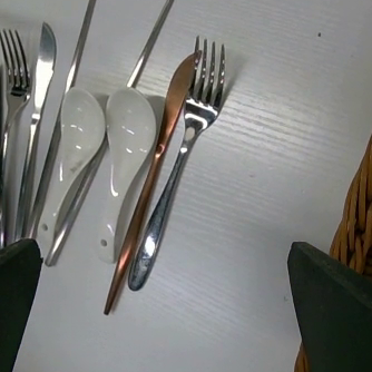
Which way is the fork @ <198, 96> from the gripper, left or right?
Right
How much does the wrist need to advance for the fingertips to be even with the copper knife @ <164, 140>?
About 151 mm
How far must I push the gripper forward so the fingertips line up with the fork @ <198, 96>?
About 166 mm
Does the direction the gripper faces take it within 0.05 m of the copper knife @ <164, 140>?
Nope
